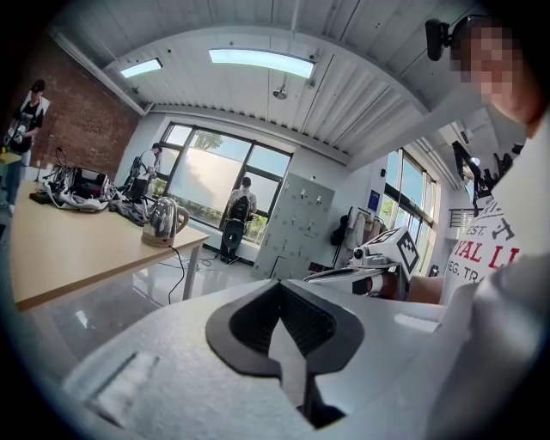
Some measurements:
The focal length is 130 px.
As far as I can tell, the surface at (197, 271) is 163 centimeters from the camera.
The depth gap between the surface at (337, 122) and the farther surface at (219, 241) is 77 centimeters.
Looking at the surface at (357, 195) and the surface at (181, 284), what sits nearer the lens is the surface at (181, 284).
